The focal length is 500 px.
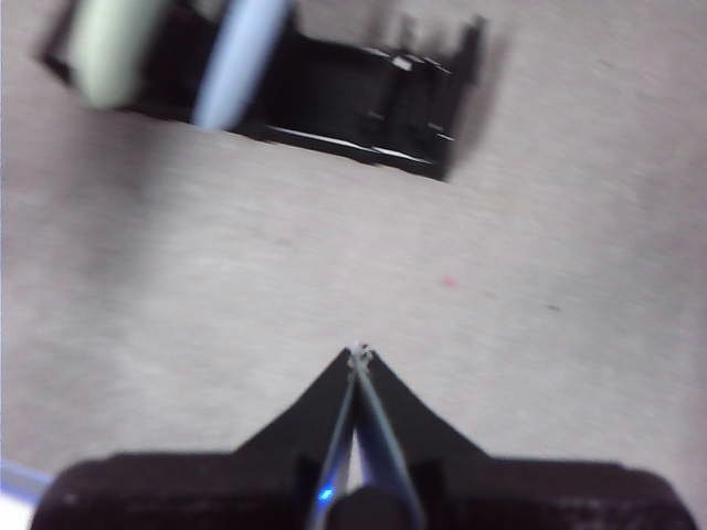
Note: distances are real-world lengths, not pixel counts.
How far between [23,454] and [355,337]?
0.314 meters

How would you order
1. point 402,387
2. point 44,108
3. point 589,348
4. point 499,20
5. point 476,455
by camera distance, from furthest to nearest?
point 44,108 > point 499,20 > point 589,348 > point 402,387 > point 476,455

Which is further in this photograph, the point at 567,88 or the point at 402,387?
the point at 567,88

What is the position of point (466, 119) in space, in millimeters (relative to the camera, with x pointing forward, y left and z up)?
(478, -100, 138)

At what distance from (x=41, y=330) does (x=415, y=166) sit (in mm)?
382

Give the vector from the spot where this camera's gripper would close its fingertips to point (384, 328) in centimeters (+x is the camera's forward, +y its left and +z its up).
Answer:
(30.2, -2.0, -3.1)

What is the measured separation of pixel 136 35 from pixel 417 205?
0.274 meters

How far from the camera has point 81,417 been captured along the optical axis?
0.446m

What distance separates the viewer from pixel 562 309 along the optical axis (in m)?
0.422

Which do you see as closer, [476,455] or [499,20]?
[476,455]

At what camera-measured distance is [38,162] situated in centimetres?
51.8

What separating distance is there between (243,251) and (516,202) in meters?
0.256

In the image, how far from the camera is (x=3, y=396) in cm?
45.8

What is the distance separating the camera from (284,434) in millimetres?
85

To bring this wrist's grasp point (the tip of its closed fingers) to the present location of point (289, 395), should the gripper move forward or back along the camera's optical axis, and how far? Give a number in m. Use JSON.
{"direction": "forward", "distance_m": 0.297}

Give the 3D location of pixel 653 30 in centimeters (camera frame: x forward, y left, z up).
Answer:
(47.6, -27.8, 22.3)

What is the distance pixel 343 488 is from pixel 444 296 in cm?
33.2

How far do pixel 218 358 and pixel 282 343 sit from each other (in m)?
0.059

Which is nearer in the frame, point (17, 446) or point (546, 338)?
point (546, 338)

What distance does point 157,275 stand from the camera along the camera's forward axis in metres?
0.472

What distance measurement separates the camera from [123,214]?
492mm

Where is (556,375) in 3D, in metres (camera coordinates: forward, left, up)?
(0.410, -0.159, -0.092)

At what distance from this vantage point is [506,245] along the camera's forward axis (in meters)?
0.441

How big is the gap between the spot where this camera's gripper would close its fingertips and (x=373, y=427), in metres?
0.035

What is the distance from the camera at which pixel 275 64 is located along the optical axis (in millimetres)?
478

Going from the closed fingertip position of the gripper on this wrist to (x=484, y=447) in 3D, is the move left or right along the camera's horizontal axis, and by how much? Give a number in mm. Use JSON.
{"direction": "right", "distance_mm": 98}

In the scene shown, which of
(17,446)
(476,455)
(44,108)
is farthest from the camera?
(44,108)
